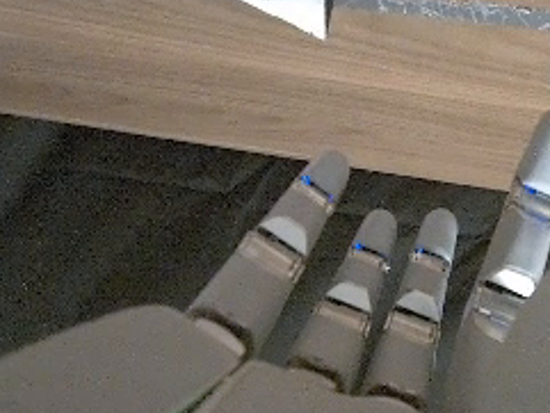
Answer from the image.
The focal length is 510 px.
Question: Find the difference in distance from the camera, the spot at pixel [28, 288] versus the spot at pixel [263, 138]. (in m) Leave out the unit.
Answer: 0.12

Question: How far from the camera would you say the spot at pixel [174, 151] is, in m? Leave out the unit.
Answer: 0.69

Question: Ranking the spot at pixel [92, 254] and the spot at pixel [407, 215] by distance from the camera, which comes out farther?
Answer: spot at pixel [92, 254]

Question: Say the depth of the spot at pixel [19, 224]. (in m) Leave out the unit.
Answer: 0.74

Question: distance from camera to the spot at pixel [514, 78], in m? Leave out the unit.
Answer: 0.35

Question: How far from the spot at pixel [19, 224] is the spot at pixel [92, 254], in m? Leave out the unit.
Answer: 0.11

